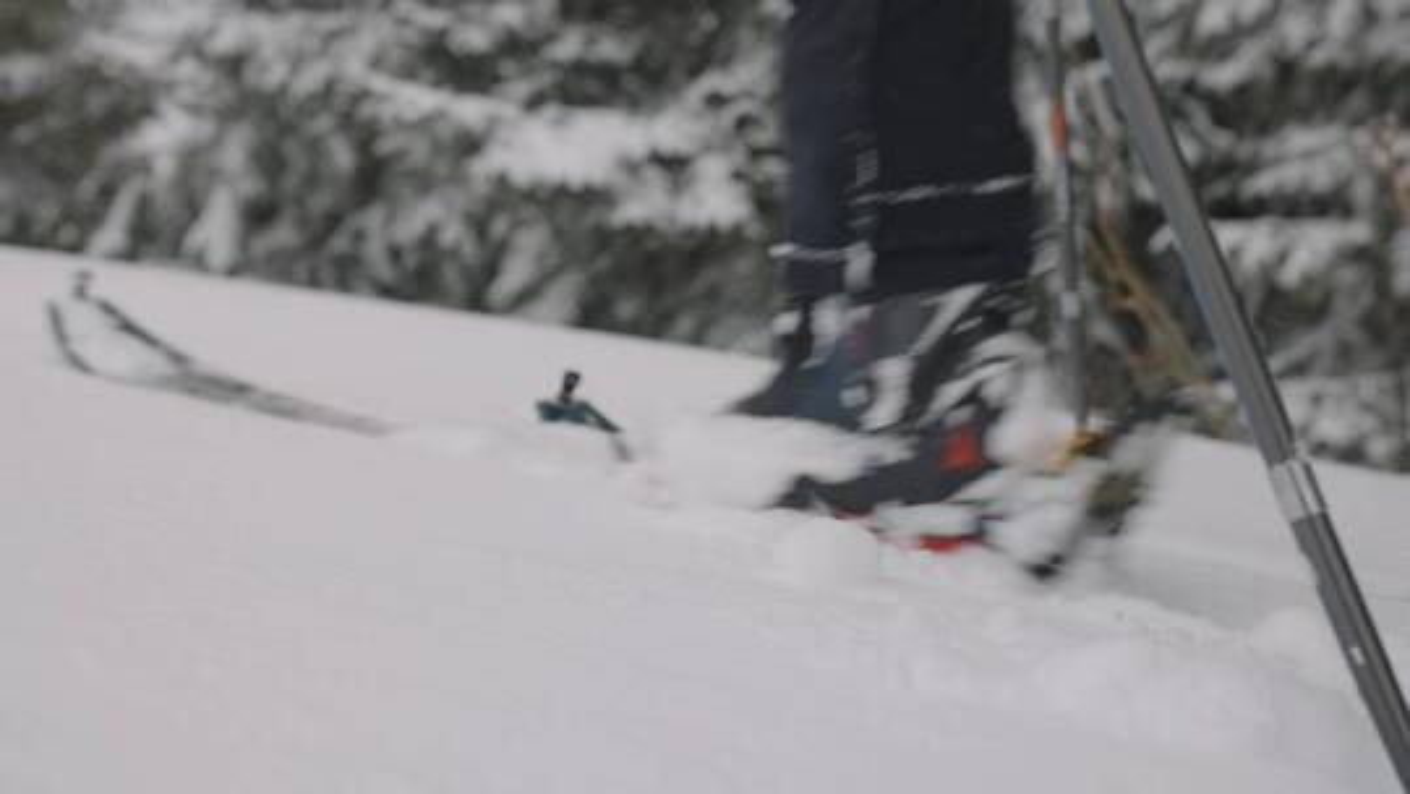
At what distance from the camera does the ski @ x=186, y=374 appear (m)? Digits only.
2.32

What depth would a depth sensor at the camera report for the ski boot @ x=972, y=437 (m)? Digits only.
1.86

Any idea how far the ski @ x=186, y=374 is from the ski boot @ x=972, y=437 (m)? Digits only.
1.03

